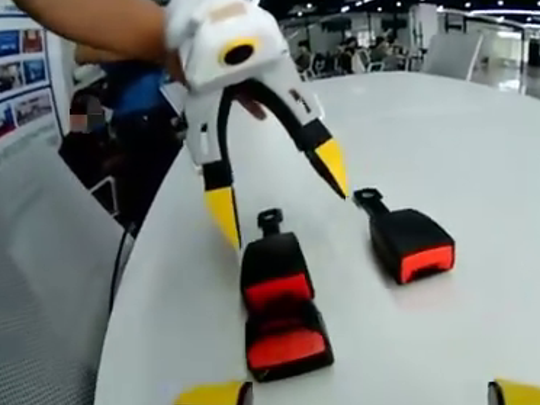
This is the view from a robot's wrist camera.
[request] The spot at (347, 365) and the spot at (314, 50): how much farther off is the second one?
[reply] 220.0 inches
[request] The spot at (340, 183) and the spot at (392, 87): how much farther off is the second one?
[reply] 30.9 inches
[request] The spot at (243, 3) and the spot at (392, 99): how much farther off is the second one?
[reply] 24.7 inches
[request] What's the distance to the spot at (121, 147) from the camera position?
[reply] 41.7 inches
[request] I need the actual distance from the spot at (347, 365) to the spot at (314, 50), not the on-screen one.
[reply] 256.0 inches
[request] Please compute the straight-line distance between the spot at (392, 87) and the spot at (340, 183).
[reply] 38.1 inches
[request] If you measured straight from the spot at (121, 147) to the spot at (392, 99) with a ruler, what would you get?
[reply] 37.5 inches
